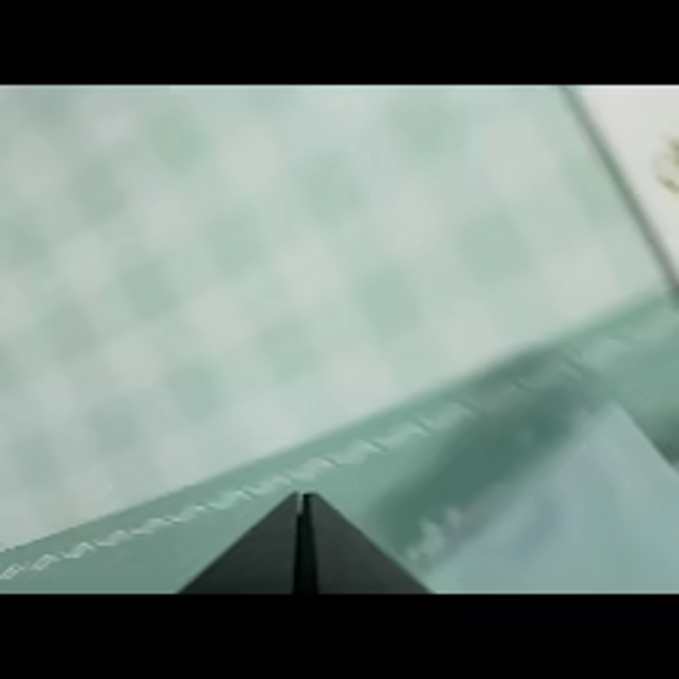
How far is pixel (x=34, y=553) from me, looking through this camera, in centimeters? 57.6
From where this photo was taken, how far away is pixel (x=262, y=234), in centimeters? 50.1
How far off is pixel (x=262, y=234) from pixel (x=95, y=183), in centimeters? 13.9
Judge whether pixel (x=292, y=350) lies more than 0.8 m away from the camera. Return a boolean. false
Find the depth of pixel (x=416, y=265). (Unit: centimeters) 47.4
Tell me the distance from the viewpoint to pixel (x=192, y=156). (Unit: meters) 0.509
